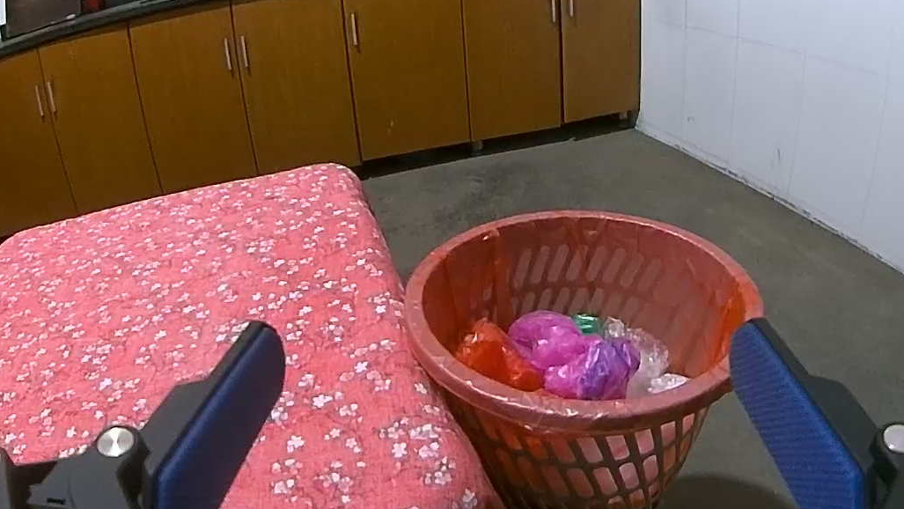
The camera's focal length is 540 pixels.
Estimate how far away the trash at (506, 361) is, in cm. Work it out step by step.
Actual size ≈ 7.8 cm
Opposite edges: (465, 335), (541, 383)
Apparent size = √((541 − 465)² + (383 − 335)²) = 90 px
Distance = focal length × actual size / apparent size = 540 × 7.8 / 90 = 46.8 cm
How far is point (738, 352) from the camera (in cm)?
10.6
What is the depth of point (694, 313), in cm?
47.4
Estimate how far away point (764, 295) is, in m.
1.158
